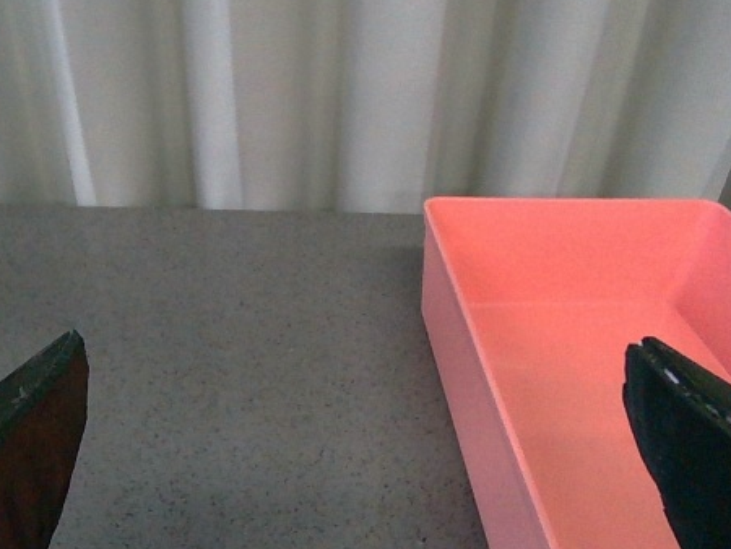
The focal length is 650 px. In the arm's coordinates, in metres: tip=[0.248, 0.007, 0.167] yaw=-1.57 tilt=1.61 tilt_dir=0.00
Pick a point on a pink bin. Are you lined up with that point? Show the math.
Pink bin: at (452, 345)
Spot straight below the gripper: below the picture
Offset right in the picture ≈ 0.097 m
Offset up in the picture ≈ 0.264 m
Picture right, in the arm's axes = (cos(yaw), sin(yaw)) = (cos(-1.57), sin(-1.57)) = (0.001, -1.000)
Picture up, in the arm's axes = (-sin(yaw), cos(yaw)) = (1.000, 0.001)
Move = offset right × picture right + offset up × picture up = 0.097 × (0.001, -1.000) + 0.264 × (1.000, 0.001) = (0.264, -0.097) m
Goal = tip + move = (0.248, 0.007) + (0.264, -0.097) = (0.512, -0.090) m
Length of the move = √(0.264² + (-0.097)²) = 0.281 m
Lined up (within 0.02 m)? 0.281 ≥ 0.02, so no
